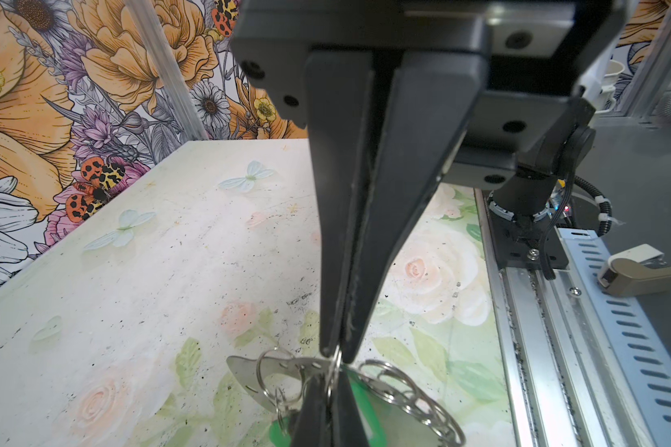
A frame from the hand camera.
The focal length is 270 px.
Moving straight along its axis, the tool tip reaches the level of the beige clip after 0.159 m.
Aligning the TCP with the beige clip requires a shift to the right.
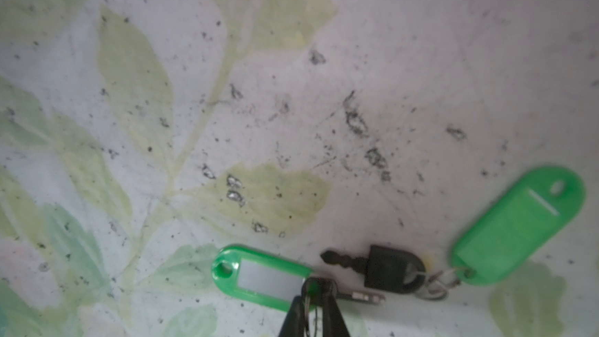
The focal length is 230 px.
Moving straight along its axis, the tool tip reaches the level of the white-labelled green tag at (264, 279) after 0.008 m.
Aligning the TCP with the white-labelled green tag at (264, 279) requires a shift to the left.
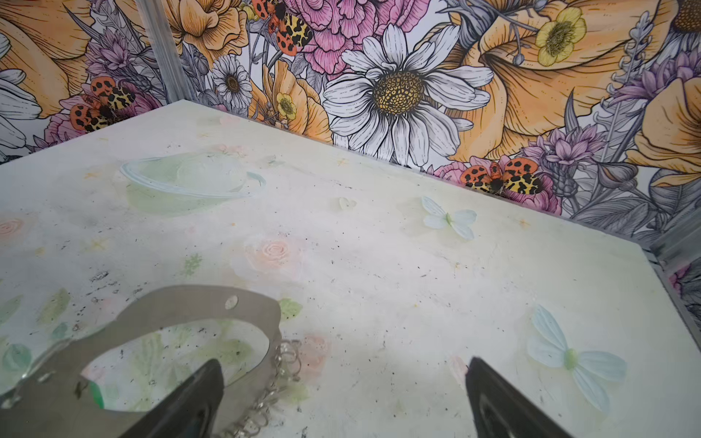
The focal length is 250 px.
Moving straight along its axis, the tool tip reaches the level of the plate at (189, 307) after 0.162 m.
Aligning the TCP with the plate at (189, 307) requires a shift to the left.
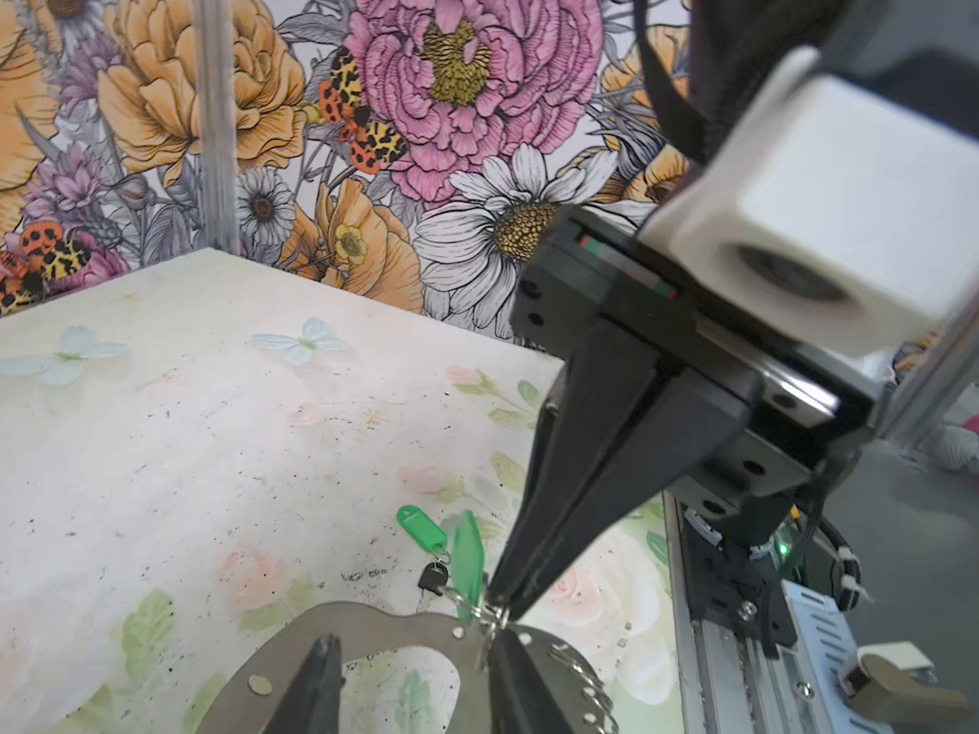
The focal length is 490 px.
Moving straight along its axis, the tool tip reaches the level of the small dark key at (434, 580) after 0.190 m.
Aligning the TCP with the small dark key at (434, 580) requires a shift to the right.
